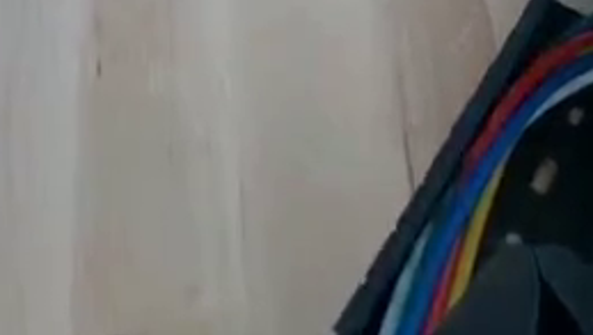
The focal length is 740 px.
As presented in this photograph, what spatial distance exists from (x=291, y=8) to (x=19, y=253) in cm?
11.3

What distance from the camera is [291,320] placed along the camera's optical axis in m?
0.21

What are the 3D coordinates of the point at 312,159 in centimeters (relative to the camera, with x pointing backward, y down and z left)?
(-23.3, -0.2, -0.6)

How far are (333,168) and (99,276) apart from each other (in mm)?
71

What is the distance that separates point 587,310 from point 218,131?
17.3 centimetres

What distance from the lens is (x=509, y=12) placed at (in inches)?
10.22

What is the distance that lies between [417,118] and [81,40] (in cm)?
10.9

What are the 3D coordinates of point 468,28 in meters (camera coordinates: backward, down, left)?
(-0.257, -0.049, -0.060)

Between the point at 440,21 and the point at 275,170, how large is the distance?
8.1 cm

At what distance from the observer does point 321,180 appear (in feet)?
0.75

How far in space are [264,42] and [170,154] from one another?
0.163 ft

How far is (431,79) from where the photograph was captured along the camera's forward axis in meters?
0.25

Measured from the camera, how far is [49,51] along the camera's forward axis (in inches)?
10.00

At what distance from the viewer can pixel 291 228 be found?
0.22 m

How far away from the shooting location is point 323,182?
0.752ft

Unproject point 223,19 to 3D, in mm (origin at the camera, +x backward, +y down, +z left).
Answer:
(-260, -49, 23)

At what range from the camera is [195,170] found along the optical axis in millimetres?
233

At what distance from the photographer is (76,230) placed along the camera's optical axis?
0.23m
